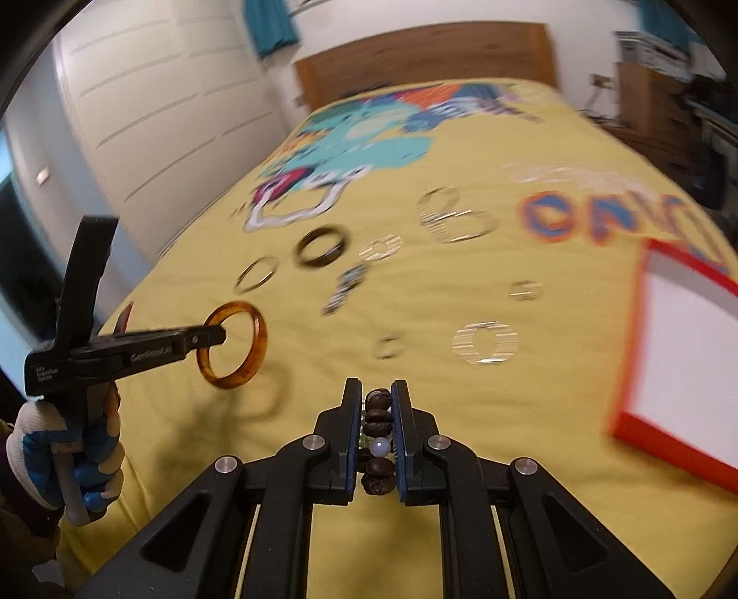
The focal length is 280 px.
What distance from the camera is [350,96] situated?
1.375 metres

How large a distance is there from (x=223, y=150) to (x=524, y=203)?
1.561m

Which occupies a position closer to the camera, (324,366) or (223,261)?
(324,366)

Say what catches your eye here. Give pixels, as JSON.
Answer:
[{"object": "red-rimmed white tray", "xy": [654, 428]}, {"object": "bangle", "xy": [255, 338]}, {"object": "wooden headboard", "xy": [424, 55]}]

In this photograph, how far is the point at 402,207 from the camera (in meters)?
0.374

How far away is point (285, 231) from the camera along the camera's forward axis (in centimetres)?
43.5

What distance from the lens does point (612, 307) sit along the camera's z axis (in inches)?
7.56

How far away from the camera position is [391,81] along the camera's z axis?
125.5 centimetres

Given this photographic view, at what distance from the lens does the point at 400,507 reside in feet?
0.494

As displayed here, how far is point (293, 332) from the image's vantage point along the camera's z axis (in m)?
0.280

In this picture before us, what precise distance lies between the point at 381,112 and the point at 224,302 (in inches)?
45.38

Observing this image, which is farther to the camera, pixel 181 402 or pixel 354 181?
pixel 354 181

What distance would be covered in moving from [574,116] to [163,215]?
176.2 centimetres

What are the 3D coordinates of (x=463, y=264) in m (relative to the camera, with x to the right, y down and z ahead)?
(0.087, -0.050, 0.270)

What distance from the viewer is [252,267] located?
1.299 feet

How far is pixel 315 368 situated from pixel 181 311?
31.2cm

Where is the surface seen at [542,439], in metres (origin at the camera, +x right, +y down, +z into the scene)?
(0.109, 0.082, 0.151)

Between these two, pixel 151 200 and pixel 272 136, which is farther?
pixel 272 136
